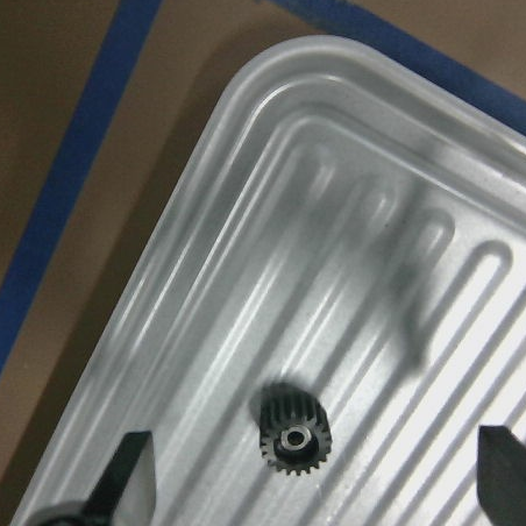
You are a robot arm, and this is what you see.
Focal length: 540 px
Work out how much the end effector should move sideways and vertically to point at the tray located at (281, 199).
0.009 m to the left, 0.071 m up

